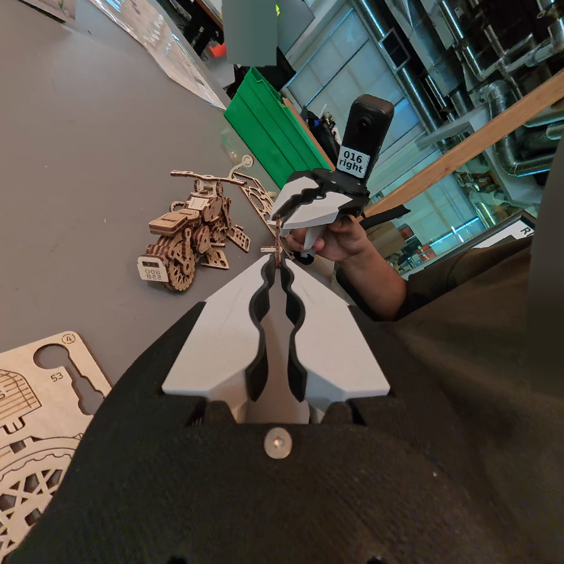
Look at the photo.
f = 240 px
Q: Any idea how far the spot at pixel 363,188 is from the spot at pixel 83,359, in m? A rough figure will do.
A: approx. 0.30 m
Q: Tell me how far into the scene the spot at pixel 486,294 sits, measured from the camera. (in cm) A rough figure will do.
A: approx. 28 cm
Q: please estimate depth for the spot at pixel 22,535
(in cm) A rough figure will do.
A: approx. 7 cm
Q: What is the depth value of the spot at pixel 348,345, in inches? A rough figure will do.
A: approx. 3 in
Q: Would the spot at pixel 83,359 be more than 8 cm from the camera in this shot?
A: yes
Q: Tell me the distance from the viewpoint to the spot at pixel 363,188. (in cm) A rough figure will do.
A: approx. 29 cm
